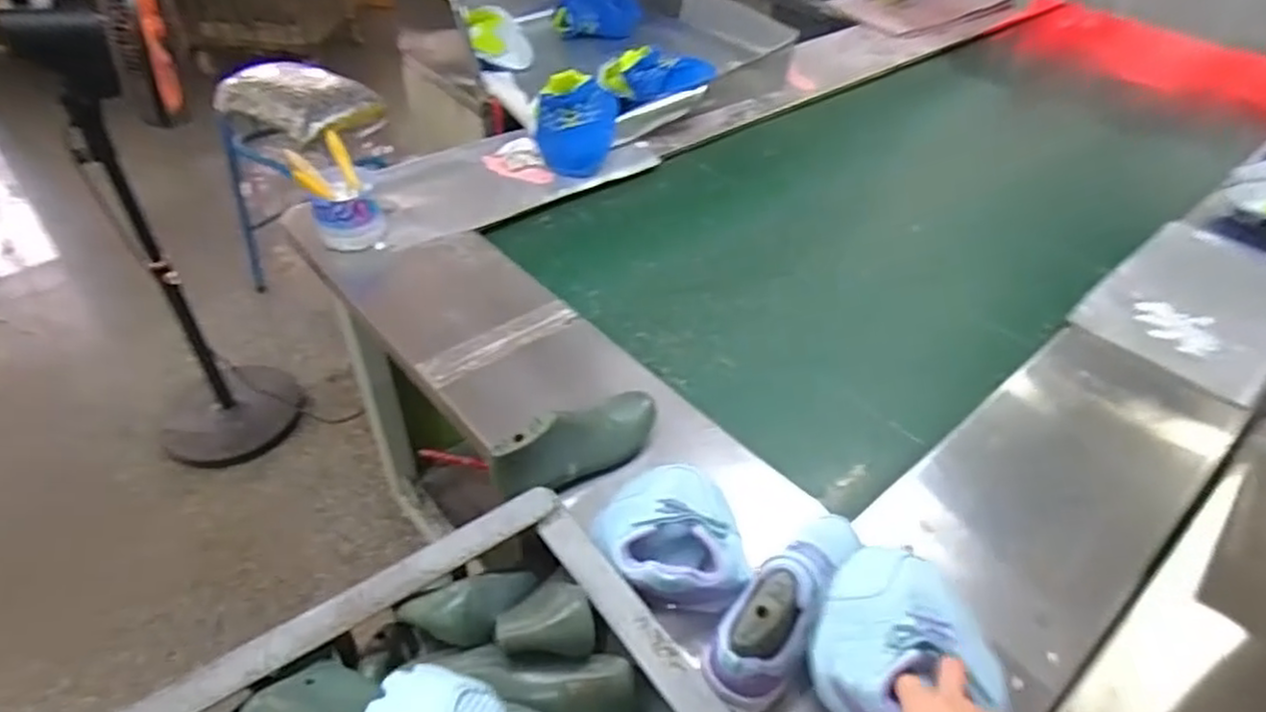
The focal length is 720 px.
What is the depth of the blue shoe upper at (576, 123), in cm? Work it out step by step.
Opposite edges: (573, 69), (573, 178)
Physical size ≈ 21.3 cm
Size in pixels = 178 - 69 = 109 px
Depth = focal length * physical size / size in pixels = 720 * 21.3 / 109 = 140.7 cm
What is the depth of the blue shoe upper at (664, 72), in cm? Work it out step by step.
Opposite edges: (607, 89), (703, 59)
Physical size ≈ 21.0 cm
Size in pixels = sqrt((703 - 607)^2 + (89 - 59)^2) = 101 px
Depth = focal length * physical size / size in pixels = 720 * 21.0 / 101 = 149.7 cm
